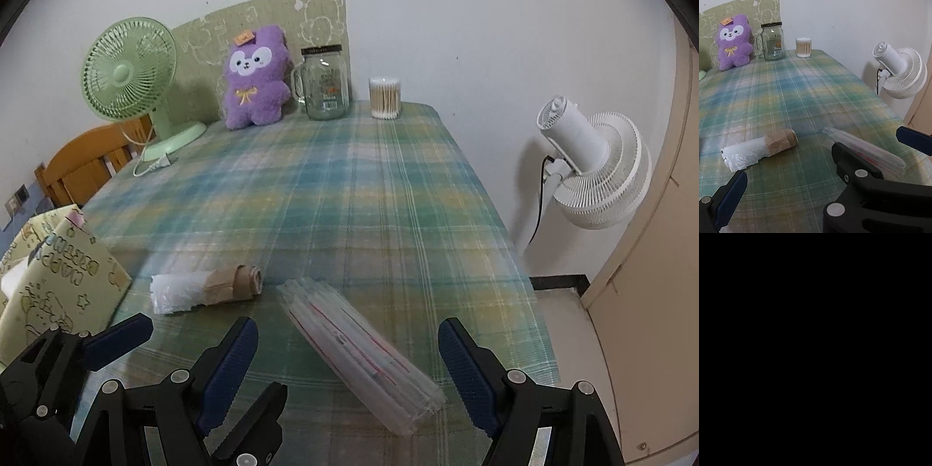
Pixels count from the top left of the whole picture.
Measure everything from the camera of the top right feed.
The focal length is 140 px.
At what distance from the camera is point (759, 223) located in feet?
0.306

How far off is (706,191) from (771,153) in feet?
0.326

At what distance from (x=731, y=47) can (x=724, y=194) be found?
47.8 centimetres

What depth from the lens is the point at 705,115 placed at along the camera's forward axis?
211 mm

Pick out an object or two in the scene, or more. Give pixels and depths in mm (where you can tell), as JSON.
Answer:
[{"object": "white plastic bag", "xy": [761, 151], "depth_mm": 143}, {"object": "packet", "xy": [863, 148]}]

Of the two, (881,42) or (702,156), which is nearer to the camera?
(702,156)

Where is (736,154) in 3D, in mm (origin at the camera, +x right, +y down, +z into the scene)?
(-87, 41, 128)

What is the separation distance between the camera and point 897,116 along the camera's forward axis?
0.773ft

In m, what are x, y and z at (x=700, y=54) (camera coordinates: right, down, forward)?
(-0.478, -0.298, 0.391)

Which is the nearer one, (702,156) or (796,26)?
(702,156)

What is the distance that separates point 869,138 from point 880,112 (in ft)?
0.259

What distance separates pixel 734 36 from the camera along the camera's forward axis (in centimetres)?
35.5

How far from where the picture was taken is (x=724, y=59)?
374 mm

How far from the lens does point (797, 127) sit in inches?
7.71

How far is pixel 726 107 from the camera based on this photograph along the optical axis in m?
0.228

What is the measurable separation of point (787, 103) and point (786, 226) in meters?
0.194

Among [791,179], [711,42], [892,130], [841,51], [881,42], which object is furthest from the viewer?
[841,51]

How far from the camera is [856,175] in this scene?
63mm
